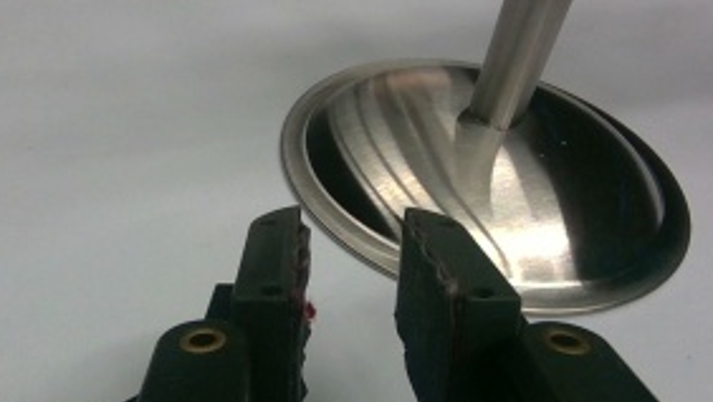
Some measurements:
How far would I have to move to get from pixel (36, 332) to pixel (18, 332) in a straight line, in millimeters?
Answer:
4 millimetres
How far would I have to move to get from pixel (365, 125) to pixel (587, 375) in a straight line, in millimeters?
Answer:
151 millimetres
How far would I have to move to get from pixel (54, 109) to pixel (476, 352) in a straight line, in millimeters?
Answer:
190 millimetres
Is pixel (476, 352) in excess of 40 millimetres from the lens? Reply YES or NO.
Answer:
YES
Is pixel (587, 375) less than 200 millimetres out from the lens? Reply YES or NO.
Answer:
YES
